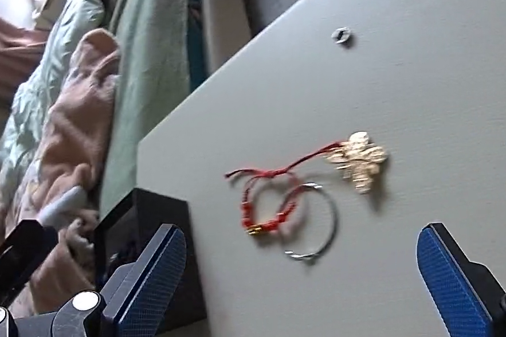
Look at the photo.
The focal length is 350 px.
Operator: what depth is the gold charm at
Answer in inches. A rough figure will do.
Robot: Maybe 9 inches.
Operator: open gripper how much for the gold charm? Answer in inches. A rough figure will do.
Robot: The gold charm: about 1 inch.
